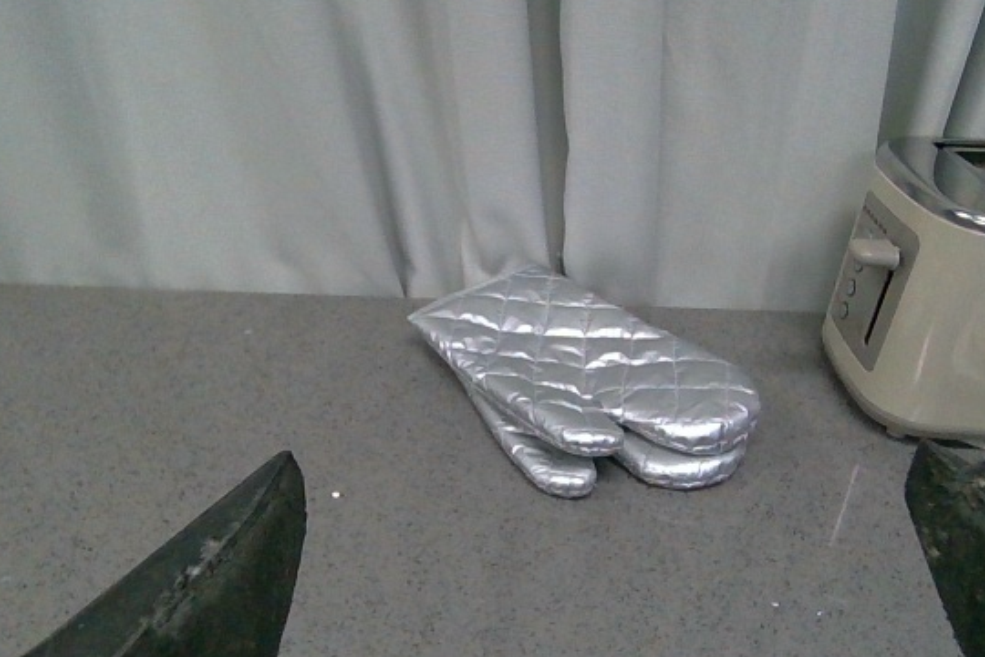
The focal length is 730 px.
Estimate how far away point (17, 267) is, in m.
0.69
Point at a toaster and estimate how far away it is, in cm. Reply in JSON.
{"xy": [967, 323], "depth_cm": 46.9}
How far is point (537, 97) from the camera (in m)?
0.60
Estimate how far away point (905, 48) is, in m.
0.57
